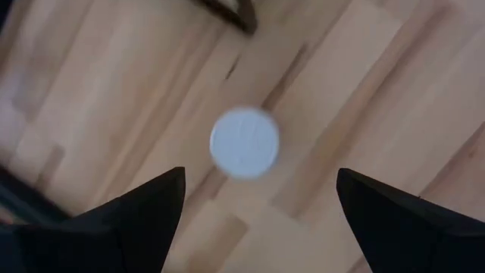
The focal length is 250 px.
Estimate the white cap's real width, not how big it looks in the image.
0.037 m.
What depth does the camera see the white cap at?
0.131 m.
